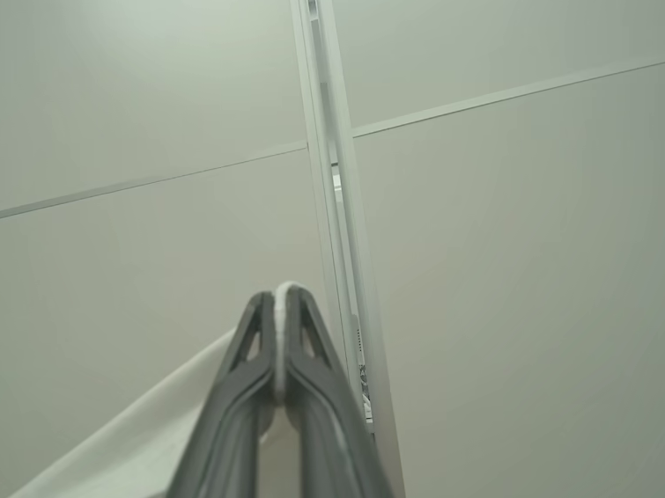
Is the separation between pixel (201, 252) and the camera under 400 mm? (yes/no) No
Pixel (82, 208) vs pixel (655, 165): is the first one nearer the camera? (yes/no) No
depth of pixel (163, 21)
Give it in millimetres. 912 mm
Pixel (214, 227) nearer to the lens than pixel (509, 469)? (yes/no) No
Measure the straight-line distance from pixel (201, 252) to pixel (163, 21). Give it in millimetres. 537 mm
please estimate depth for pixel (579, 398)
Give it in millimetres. 611 mm
